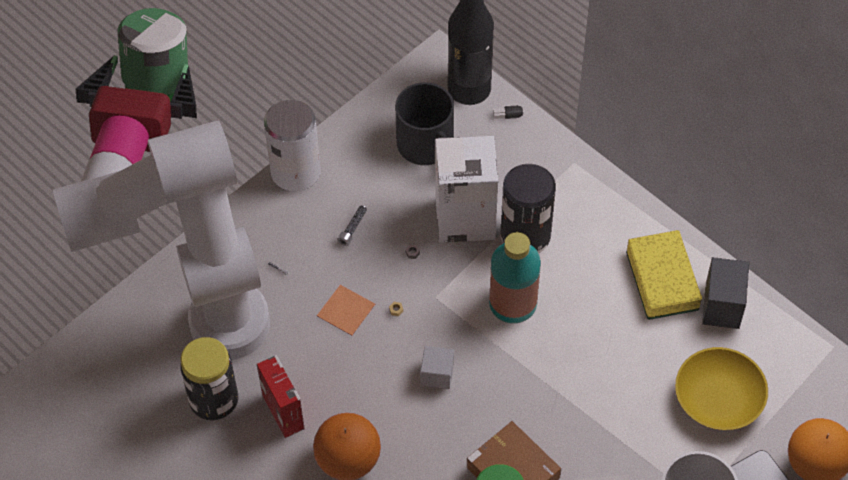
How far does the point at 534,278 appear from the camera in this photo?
217.9 cm

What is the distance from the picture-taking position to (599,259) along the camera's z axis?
7.558ft

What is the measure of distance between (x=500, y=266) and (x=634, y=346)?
20.8 cm

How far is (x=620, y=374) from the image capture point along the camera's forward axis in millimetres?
2215

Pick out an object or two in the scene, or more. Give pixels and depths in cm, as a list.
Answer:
- bolt (351, 227): 231.6 cm
- block (437, 367): 218.1 cm

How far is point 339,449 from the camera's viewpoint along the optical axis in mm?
2087

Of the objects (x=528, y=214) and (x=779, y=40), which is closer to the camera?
(x=528, y=214)

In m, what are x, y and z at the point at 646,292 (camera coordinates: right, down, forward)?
(0.279, 0.066, 2.241)

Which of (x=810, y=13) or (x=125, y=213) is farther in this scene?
(x=810, y=13)

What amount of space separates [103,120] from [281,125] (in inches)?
9.03

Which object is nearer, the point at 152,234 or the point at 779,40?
the point at 779,40

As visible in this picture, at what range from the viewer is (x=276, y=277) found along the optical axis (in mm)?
2294

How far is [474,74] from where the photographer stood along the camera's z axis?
7.804 feet

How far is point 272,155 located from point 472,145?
0.266 metres

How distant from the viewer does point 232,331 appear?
2210 mm

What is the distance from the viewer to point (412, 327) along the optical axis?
2253 mm

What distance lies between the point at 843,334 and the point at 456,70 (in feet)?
3.020

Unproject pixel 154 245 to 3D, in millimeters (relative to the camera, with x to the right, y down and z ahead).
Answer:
(-467, 10, 3105)
